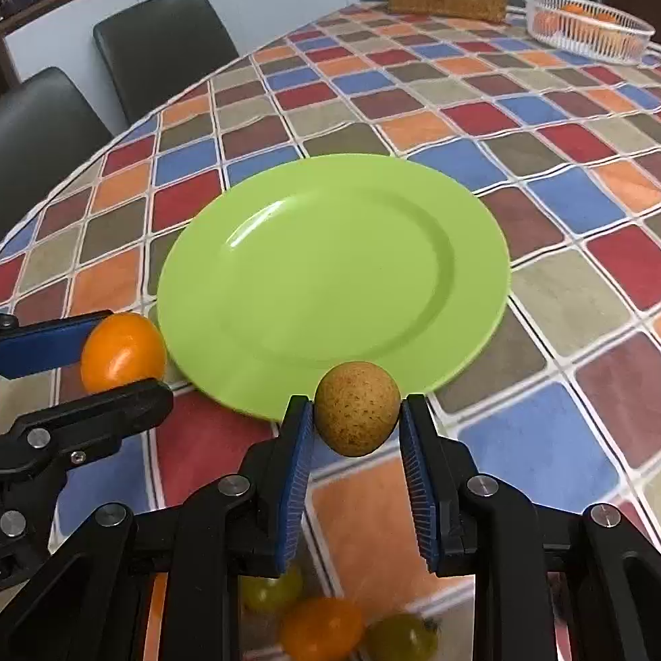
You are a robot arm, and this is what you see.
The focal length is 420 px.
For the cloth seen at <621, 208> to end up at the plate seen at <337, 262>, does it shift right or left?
left
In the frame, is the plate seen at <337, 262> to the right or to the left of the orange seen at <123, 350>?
right
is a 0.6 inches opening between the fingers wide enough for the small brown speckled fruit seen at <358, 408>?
No.
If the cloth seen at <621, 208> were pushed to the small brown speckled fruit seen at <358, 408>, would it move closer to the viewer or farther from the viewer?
closer
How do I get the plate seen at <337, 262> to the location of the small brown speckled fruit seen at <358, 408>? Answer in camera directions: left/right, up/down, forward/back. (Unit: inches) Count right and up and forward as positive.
0.5, -2.0, -6.1
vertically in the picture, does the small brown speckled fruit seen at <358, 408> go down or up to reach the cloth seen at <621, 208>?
up
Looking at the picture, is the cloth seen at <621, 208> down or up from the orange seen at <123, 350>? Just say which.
up
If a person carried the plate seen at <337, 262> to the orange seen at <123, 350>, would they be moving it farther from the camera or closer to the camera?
closer
